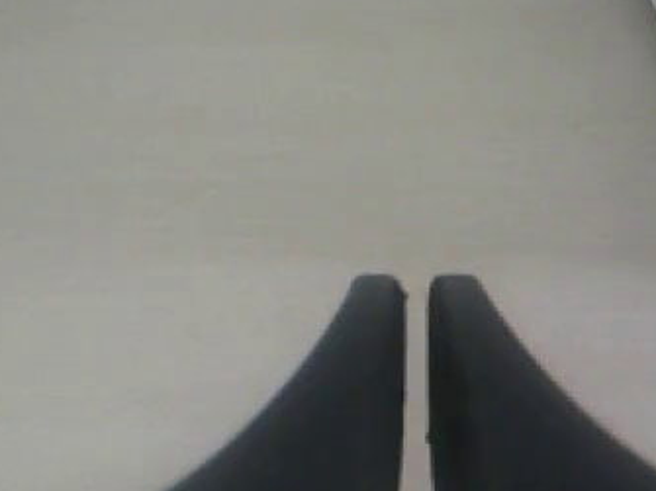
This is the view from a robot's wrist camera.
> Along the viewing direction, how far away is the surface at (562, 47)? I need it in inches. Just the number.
20.6
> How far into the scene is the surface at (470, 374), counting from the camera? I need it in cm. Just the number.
9.2
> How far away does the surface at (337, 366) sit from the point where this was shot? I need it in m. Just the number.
0.094
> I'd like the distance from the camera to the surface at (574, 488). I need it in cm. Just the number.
7.2
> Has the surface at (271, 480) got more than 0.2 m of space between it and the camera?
no
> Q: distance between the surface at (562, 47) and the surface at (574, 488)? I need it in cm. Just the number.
48.4
